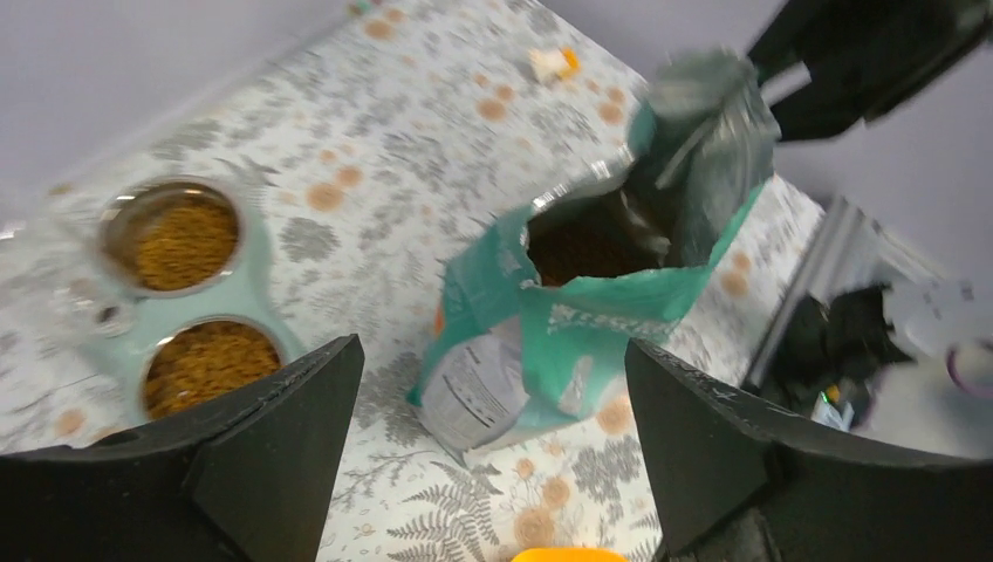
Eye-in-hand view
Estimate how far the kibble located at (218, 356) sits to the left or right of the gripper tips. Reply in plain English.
Looks like 25.4 cm left.
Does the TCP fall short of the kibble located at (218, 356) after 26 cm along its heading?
No
